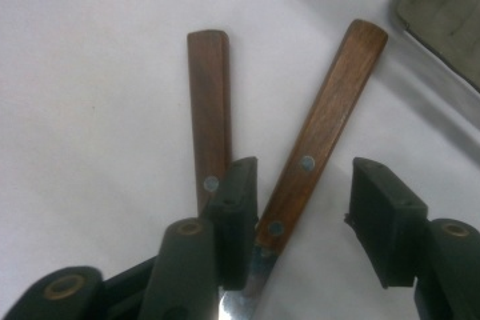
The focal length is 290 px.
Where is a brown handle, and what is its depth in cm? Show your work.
Pixel: (362, 46)
Endpoints: (263, 247), (372, 24)
Apparent size = √((372 - 263)² + (247 - 24)²) = 248 px
Physical size ≈ 9.7 cm
Depth = focal length · physical size / apparent size = 290 · 9.7 / 248 = 11.3 cm
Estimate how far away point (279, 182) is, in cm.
11.5
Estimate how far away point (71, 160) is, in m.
0.13
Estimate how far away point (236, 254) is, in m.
0.07
